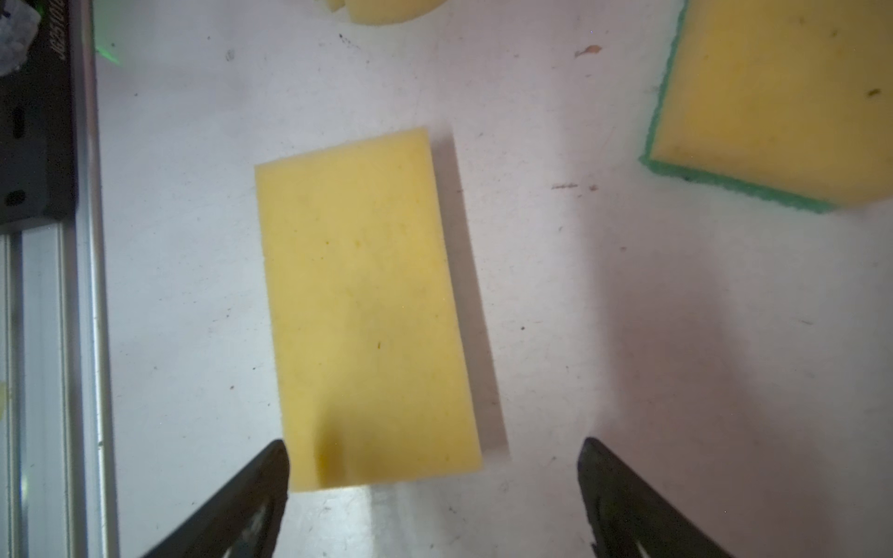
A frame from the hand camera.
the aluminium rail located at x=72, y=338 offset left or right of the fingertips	17.1 centimeters left
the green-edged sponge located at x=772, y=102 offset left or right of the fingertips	11.5 centimeters right
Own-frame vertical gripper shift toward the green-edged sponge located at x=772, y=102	up
